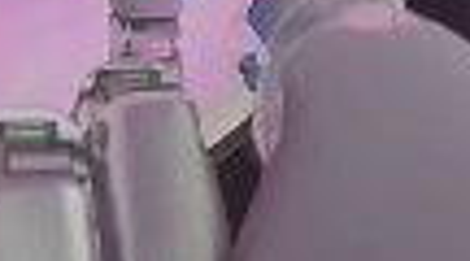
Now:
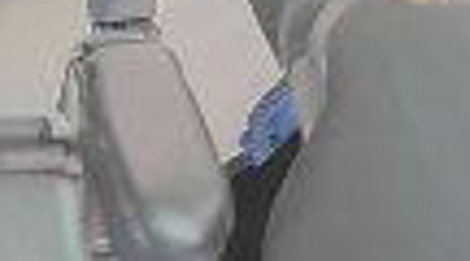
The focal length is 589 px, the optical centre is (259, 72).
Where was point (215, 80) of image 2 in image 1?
hidden
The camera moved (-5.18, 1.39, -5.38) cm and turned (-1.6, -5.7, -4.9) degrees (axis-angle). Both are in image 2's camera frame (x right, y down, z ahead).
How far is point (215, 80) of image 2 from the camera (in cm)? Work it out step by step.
In image 1: hidden, so can't triangulate
Depth ≈ 27.9 cm
